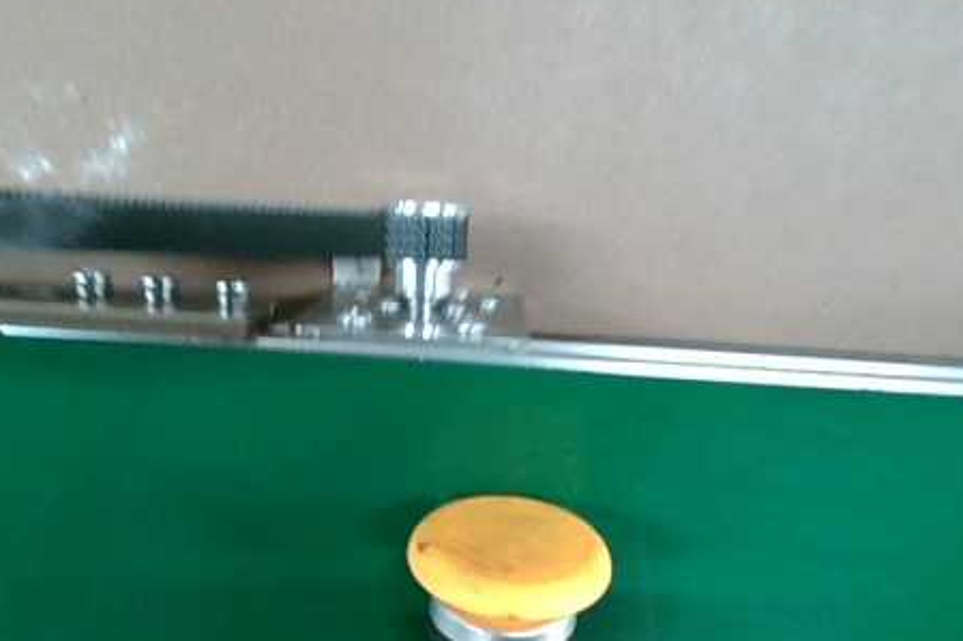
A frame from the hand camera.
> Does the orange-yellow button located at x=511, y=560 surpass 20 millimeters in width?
Yep.
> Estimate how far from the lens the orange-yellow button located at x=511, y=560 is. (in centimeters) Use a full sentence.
The orange-yellow button located at x=511, y=560 appears at a camera distance of 16.1 centimeters.
